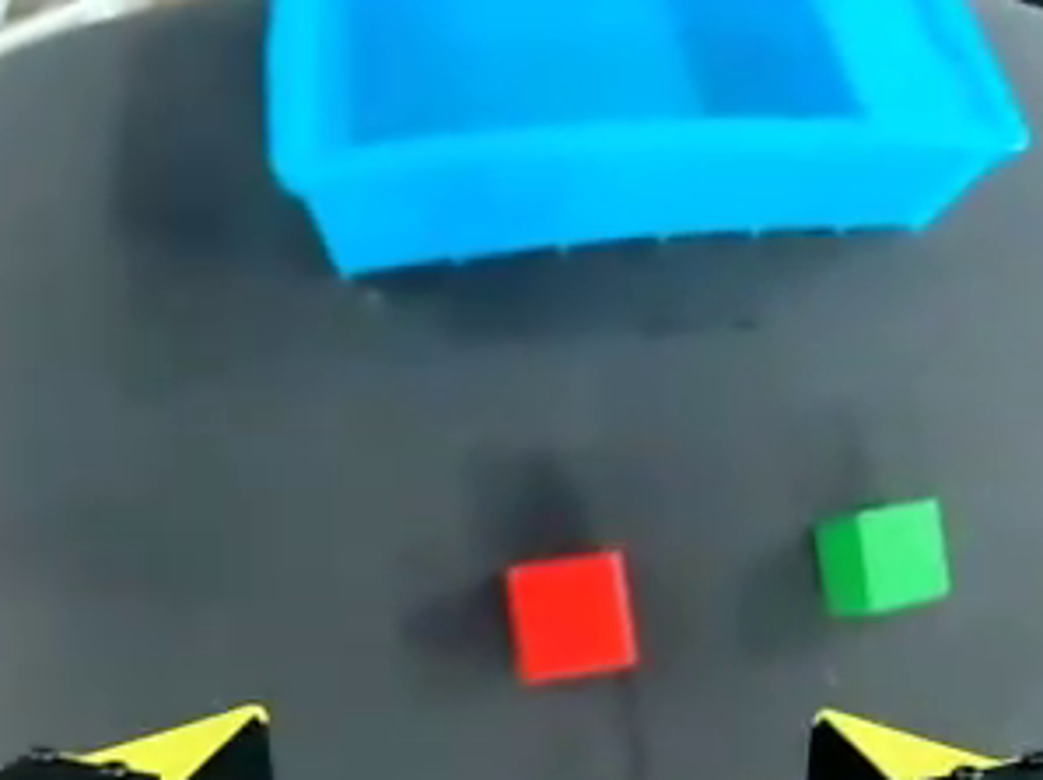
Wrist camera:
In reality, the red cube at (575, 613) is 1.3 inches wide.
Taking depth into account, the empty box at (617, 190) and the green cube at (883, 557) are 5.2 inches apart.
